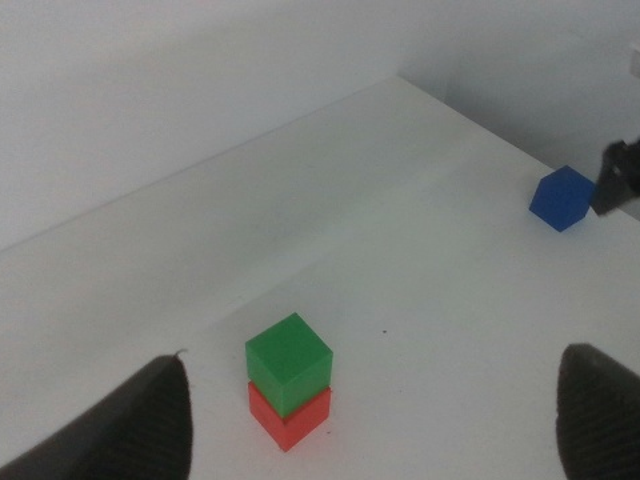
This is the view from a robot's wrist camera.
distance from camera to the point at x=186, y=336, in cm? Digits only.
62

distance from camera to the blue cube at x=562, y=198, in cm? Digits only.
70

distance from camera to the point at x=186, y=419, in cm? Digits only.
12

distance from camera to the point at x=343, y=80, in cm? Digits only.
89

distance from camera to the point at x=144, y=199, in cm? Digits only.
76

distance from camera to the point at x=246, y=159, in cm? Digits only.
82

